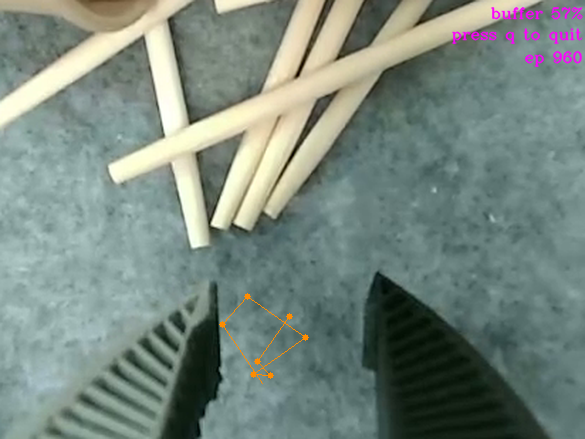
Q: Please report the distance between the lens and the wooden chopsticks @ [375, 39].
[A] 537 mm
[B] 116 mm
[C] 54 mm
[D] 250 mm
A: B
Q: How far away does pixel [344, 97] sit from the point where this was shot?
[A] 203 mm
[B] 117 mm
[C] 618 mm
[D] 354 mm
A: B
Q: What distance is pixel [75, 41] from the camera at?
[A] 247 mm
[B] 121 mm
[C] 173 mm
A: B
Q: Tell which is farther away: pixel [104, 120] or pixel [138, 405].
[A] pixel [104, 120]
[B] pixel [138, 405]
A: A
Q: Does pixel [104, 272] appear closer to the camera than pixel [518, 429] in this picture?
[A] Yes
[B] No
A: B
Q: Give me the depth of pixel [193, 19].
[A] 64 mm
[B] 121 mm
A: B
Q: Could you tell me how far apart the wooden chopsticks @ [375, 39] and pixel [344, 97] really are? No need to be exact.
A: 12 mm
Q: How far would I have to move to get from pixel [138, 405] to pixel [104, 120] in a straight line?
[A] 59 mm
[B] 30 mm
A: A
